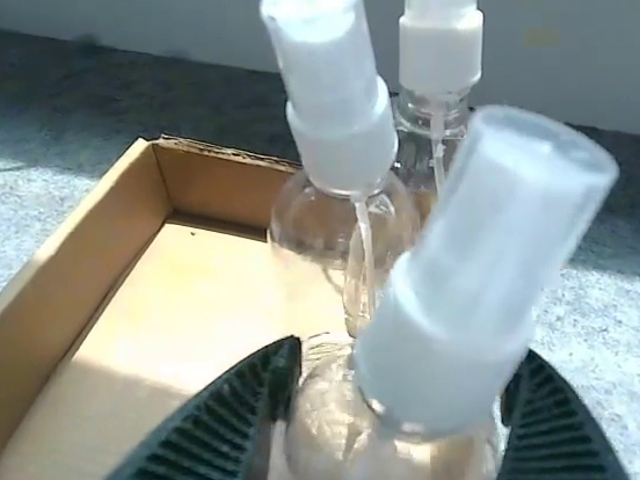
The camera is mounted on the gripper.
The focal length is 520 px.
Is it the case that the surface at 201,190 lies farther from the camera than the surface at 51,266? Write 1 for yes and 0 for no.
=> 1
dist the surface at 51,266 to the box at 72,274 in centimeters?
=> 1.2 centimeters.
Is the box at 72,274 in excess of 10 centimeters from the lens? Write 1 for yes and 0 for no.
=> 1
Estimate how far the surface at 552,8 lies from the surface at 533,13 in the physical scene. Use centimeters.
=> 1.0 centimeters.
Compare the depth of the surface at 277,244 and the surface at 78,441; which is closer to the camera?
=> The surface at 277,244.
What's the depth to the surface at 552,8 in centimeters?
=> 28.4 centimeters.
